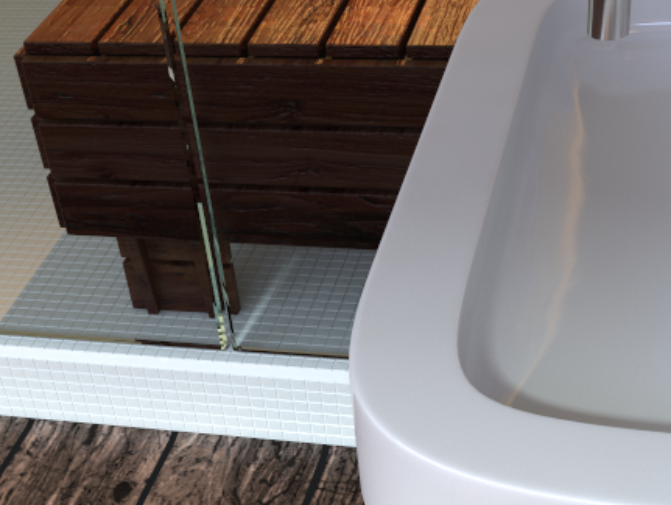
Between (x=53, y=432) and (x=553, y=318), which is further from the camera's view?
(x=53, y=432)

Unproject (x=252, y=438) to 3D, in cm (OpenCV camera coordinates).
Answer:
(-11, 25, 184)

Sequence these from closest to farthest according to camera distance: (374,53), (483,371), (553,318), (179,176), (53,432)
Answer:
(483,371) → (553,318) → (374,53) → (179,176) → (53,432)

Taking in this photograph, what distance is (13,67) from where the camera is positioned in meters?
1.58

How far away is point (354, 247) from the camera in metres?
1.63

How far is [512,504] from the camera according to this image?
60 centimetres

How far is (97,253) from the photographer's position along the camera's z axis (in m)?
1.72

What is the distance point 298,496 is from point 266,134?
476 mm

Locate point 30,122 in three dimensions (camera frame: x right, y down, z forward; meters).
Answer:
(-0.36, -0.15, 1.62)

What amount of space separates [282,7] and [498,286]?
2.37ft

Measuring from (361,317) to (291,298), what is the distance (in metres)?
1.00

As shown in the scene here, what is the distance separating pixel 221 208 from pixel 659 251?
849mm

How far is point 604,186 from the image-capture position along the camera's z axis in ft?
3.03

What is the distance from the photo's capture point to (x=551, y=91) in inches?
40.2

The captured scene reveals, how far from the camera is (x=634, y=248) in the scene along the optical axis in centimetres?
86

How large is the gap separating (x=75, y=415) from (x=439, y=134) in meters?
1.14

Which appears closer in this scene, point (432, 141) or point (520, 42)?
point (432, 141)

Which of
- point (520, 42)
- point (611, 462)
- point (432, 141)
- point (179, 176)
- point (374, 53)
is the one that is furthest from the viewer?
point (179, 176)

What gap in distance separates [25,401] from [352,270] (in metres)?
0.54

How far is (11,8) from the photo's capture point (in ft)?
5.02

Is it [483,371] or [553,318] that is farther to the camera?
[553,318]

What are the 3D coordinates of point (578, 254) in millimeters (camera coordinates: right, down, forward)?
(148, 2, 855)

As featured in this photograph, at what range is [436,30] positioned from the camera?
1.44 meters
